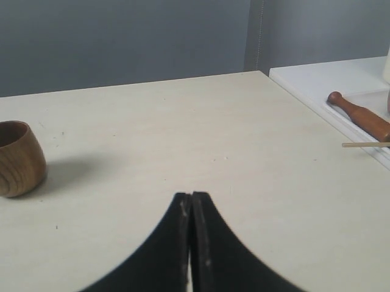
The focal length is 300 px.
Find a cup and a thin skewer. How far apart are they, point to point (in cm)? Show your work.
Cup: pixel (19, 158), depth ≈ 34.5 cm
Thin skewer: pixel (366, 144), depth ≈ 42.5 cm
Difference in the image plane ≈ 44.0 cm
Depth difference = 42.5 - 34.5 = 8.0 cm
Straight-line distance = √(difference in the image plane² + depth difference²) = √(44.0² + 8.0²) = 44.7 cm
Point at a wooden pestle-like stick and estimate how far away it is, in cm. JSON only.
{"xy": [360, 115], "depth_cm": 47.1}
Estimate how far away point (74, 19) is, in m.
0.792
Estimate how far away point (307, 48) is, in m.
1.079
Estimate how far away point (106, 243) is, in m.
0.316
